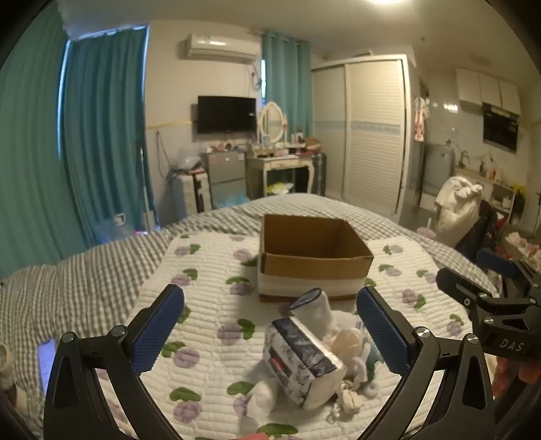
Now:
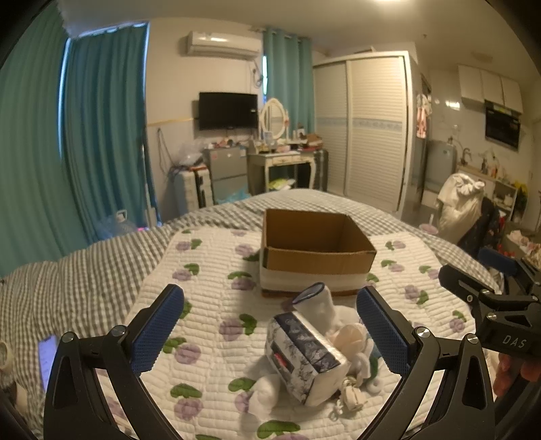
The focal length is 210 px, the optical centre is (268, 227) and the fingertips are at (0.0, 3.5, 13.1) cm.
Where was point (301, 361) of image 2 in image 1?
[298, 366]
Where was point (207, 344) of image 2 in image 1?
[205, 348]
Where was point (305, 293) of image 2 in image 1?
[302, 299]
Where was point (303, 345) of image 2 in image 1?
[300, 349]
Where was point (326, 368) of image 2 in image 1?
[323, 372]
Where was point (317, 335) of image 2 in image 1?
[314, 340]
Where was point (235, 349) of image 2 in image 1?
[234, 353]
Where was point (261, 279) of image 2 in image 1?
[259, 284]
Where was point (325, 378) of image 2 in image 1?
[322, 382]
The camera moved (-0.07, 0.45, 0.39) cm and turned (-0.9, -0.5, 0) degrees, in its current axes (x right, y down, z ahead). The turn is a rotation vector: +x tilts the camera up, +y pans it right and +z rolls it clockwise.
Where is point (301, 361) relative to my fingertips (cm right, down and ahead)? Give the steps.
Match in image 1: (298, 366)
Lens distortion: too large to triangulate
Estimated depth ≈ 19.4 cm
Right of the camera ≈ 3.6 cm
Down from the camera ≈ 14.7 cm
Offset = (right, down, depth) - fingertips = (3.6, 14.7, 19.4) - (0.0, 3.5, 13.1) = (3.6, 11.2, 6.3) cm
Would the fingertips close on that exact spot? no
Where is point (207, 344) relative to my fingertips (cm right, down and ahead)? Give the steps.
Match in image 1: (205, 348)
Lens distortion: too large to triangulate
Estimated depth ≈ 30.8 cm
Right of the camera ≈ -10.5 cm
Down from the camera ≈ 20.0 cm
Offset = (right, down, depth) - fingertips = (-10.5, 20.0, 30.8) - (0.0, 3.5, 13.1) = (-10.5, 16.5, 17.7) cm
Would the fingertips close on that exact spot? no
